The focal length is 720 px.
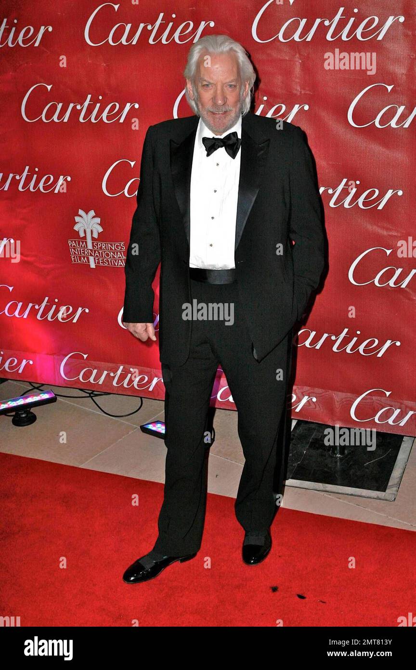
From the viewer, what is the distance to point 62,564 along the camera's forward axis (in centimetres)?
262

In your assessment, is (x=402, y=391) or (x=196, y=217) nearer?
(x=196, y=217)

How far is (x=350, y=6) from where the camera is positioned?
2.76 metres

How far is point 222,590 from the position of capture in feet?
8.04

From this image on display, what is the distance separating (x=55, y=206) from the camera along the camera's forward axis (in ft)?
11.6

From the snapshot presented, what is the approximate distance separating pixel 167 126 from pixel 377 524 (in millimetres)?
1666

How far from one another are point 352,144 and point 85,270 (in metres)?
1.43

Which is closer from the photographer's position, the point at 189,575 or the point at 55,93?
the point at 189,575

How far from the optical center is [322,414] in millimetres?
3330

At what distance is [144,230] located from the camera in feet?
7.50

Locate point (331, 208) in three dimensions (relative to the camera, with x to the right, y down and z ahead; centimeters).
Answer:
(51, -52, 301)

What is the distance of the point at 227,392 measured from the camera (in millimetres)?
3492

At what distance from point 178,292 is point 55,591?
113 cm

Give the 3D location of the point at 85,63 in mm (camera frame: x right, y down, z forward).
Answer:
(-550, -1218, 3244)

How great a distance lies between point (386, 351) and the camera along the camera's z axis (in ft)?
10.2

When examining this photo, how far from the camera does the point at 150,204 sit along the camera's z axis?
7.47 ft

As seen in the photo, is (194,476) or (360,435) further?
(360,435)

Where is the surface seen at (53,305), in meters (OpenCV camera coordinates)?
(-0.79, -0.15, 3.71)

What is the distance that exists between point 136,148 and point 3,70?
779 millimetres

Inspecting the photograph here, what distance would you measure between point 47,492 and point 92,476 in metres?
0.21

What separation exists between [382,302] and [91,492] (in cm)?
146
